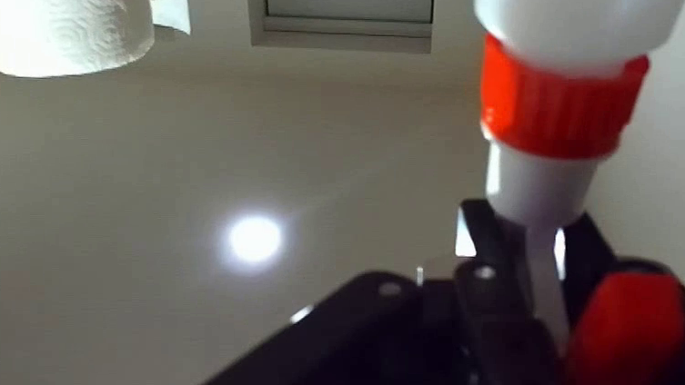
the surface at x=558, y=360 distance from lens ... 0.3 feet
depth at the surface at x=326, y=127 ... 13.9 feet
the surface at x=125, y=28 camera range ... 2.0 feet
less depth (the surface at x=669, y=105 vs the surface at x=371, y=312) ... the surface at x=371, y=312
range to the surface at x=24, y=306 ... 10.1 feet
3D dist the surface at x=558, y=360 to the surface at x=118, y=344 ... 10.0 feet
